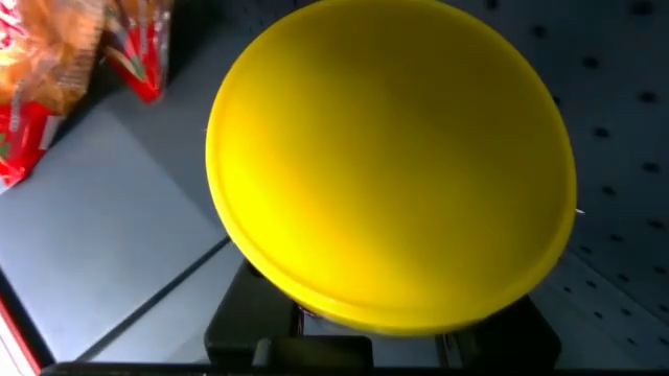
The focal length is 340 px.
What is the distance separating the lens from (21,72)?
0.878 feet

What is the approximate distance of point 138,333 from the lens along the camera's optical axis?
24.8cm

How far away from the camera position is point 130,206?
11.47 inches

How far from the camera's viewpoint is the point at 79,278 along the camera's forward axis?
0.865 feet

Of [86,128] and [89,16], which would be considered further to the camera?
[86,128]

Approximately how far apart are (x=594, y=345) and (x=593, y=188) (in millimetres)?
128

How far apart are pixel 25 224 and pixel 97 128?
10.0 centimetres

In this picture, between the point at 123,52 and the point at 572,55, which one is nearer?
the point at 572,55

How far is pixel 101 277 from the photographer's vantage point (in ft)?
0.867

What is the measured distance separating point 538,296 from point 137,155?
1.176 feet

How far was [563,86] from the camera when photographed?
0.580 feet

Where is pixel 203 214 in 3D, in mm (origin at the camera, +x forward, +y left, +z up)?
(290, 109, -20)

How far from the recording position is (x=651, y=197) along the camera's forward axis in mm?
178

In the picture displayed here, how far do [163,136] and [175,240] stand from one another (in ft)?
0.353

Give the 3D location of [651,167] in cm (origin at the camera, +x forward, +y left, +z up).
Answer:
(17.1, -15.6, 1.2)

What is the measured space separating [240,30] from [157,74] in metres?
0.115

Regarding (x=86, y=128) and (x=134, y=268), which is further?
(x=86, y=128)

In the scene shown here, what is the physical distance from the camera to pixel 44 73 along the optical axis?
273 millimetres

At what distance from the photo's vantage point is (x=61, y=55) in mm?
269

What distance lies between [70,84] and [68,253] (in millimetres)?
139

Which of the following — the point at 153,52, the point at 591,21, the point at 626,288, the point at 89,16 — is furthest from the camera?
the point at 153,52

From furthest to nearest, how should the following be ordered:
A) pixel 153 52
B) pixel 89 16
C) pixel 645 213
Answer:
pixel 153 52 > pixel 89 16 > pixel 645 213

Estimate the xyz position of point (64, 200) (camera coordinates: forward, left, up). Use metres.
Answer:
(0.292, 0.227, -0.007)
